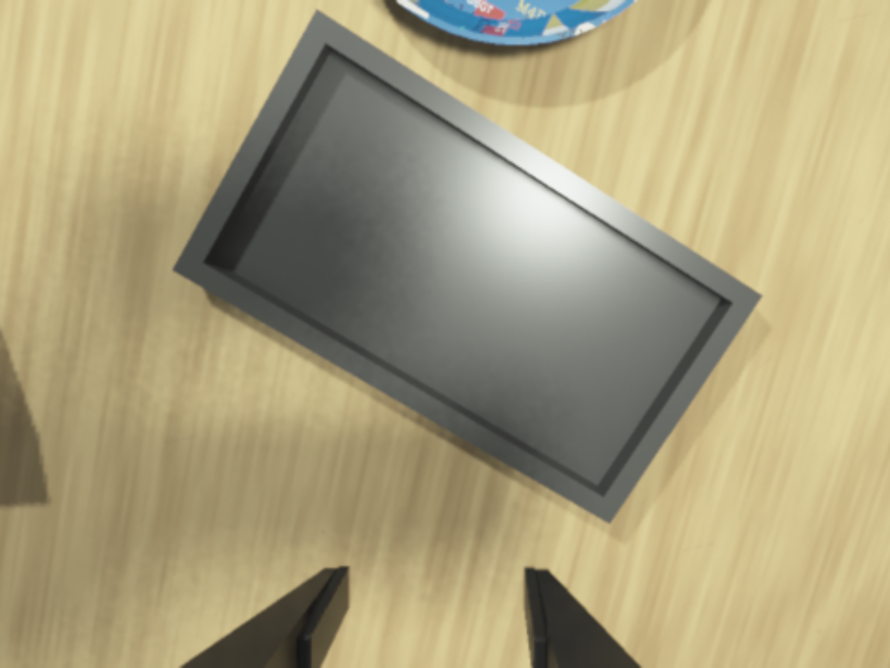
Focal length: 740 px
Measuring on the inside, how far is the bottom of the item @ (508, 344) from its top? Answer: 0.5in
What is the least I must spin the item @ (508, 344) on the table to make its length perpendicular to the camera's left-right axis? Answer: 64 deg
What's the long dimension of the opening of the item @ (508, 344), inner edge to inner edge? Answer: 6.6in
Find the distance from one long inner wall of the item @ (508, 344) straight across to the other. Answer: 3.4in
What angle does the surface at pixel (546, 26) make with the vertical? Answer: 27 deg
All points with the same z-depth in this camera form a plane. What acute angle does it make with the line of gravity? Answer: 81 deg
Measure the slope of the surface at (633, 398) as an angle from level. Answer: 0 deg
